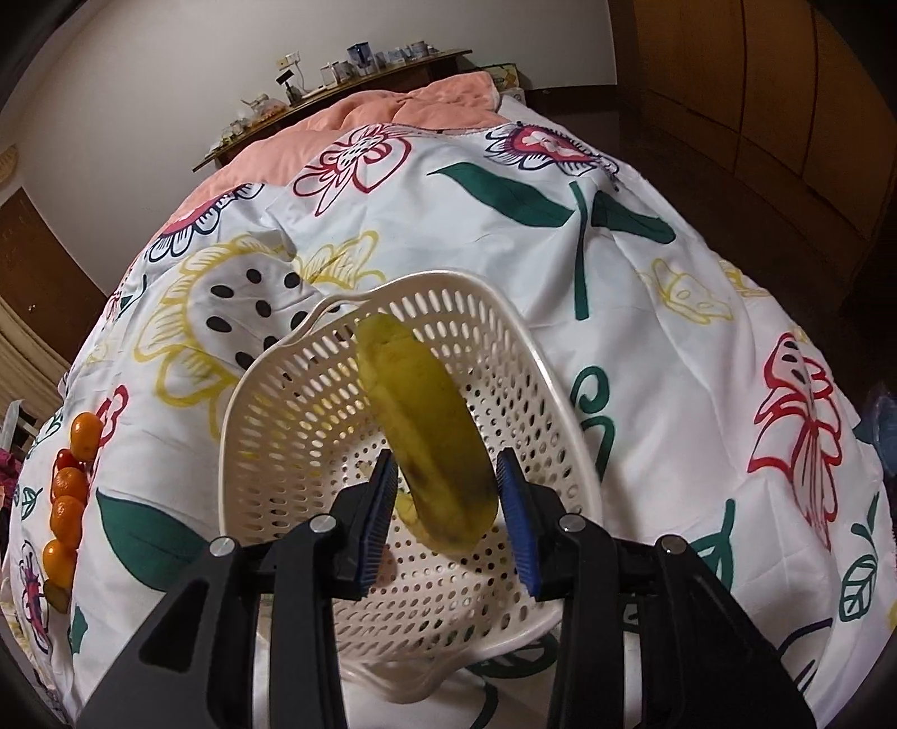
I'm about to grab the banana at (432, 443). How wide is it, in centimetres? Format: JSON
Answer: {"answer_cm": 2.7}
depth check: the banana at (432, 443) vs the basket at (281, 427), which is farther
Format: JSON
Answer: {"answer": "basket"}
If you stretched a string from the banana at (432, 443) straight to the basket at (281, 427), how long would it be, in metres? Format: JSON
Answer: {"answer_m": 0.129}
